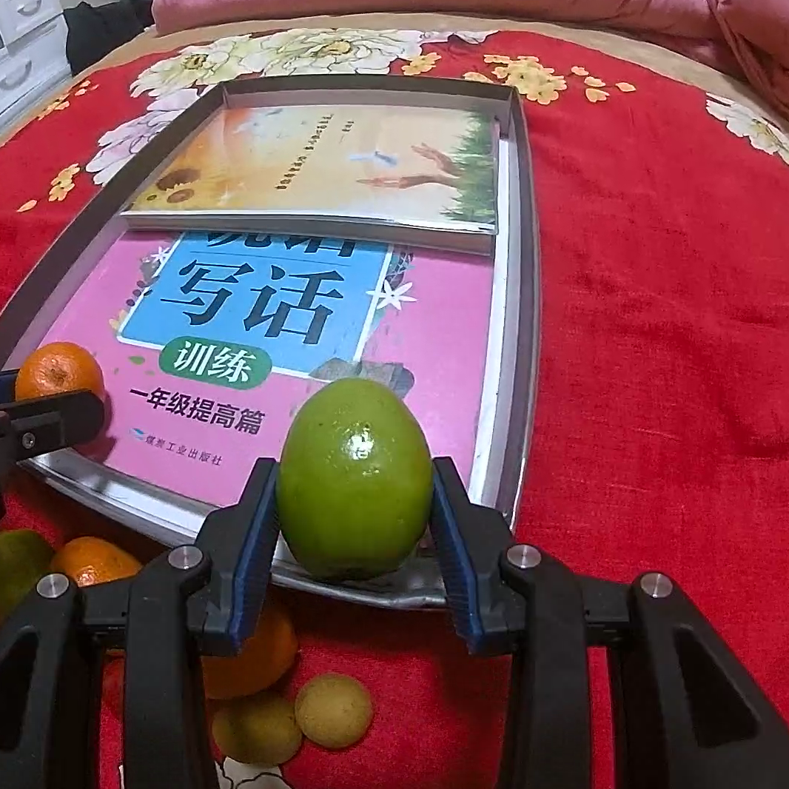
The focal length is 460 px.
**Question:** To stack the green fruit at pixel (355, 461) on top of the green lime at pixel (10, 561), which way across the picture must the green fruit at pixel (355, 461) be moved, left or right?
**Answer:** Left

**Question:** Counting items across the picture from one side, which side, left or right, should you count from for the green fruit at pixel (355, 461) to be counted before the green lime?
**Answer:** Right

